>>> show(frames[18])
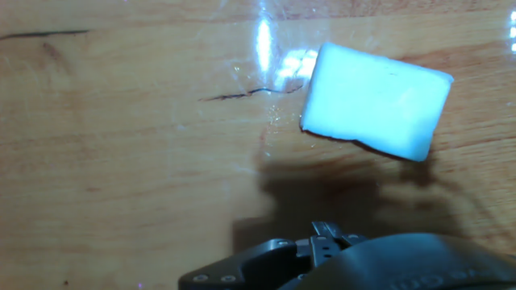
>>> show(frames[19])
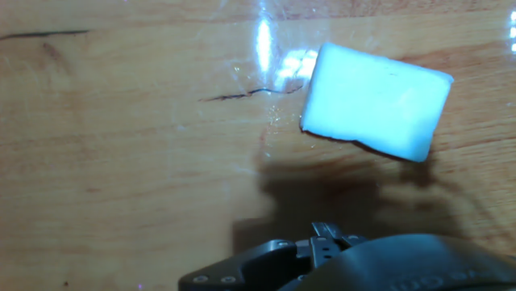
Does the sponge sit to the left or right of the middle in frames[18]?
Right
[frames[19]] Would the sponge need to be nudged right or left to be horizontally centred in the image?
Left
